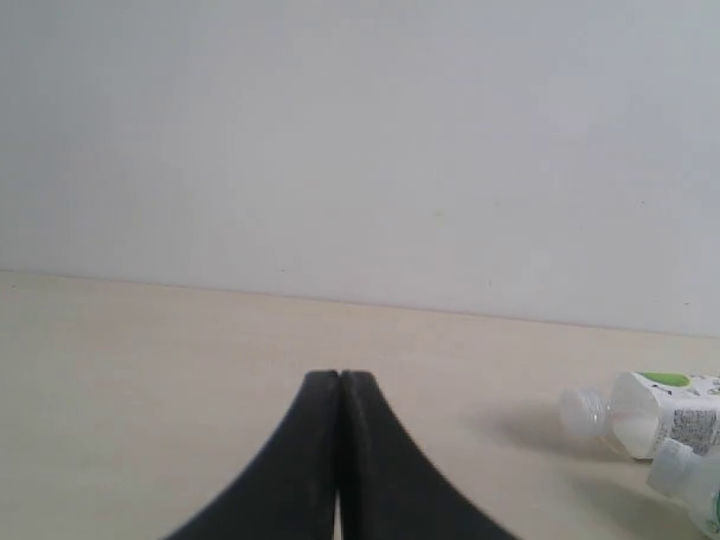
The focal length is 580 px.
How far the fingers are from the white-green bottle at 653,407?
0.443m
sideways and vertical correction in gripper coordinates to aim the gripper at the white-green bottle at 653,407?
right by 0.251m, down by 0.207m
